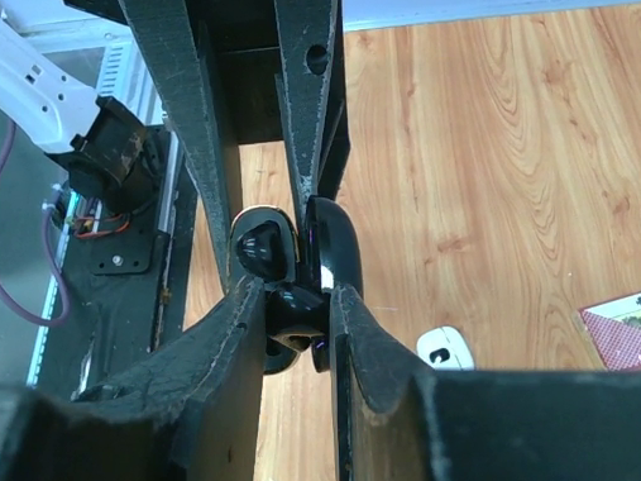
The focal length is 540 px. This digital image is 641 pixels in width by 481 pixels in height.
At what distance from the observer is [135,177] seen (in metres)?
0.588

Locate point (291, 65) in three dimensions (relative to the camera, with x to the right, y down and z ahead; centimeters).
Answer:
(-0.9, -5.7, 17.3)

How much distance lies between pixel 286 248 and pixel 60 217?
56.7cm

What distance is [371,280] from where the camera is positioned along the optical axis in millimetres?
567

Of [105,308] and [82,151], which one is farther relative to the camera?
[105,308]

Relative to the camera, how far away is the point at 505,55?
67.0 cm

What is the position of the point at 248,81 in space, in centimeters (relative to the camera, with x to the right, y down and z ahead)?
(-2.8, -6.2, 20.8)

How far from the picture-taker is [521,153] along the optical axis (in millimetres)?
608

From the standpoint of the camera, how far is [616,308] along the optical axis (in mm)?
503

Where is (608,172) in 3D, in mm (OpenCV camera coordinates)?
(313, -74, 584)

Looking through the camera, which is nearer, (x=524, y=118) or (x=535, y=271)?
(x=535, y=271)

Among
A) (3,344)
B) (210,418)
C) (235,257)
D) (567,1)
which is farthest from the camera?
(567,1)

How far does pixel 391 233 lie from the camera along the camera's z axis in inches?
23.11

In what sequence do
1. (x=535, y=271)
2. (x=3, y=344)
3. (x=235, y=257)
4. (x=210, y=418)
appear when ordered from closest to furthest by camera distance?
(x=210, y=418), (x=235, y=257), (x=535, y=271), (x=3, y=344)

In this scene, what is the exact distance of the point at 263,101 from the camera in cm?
21.7

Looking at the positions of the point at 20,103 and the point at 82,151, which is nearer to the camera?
the point at 20,103

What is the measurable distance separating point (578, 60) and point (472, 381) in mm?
727

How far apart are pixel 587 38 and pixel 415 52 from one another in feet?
0.696

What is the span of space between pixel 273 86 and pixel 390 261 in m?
0.382

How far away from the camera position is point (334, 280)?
15.4 cm

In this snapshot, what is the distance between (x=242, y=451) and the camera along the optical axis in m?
0.111

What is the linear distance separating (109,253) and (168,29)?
19.21 inches

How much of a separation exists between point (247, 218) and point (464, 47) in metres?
0.599
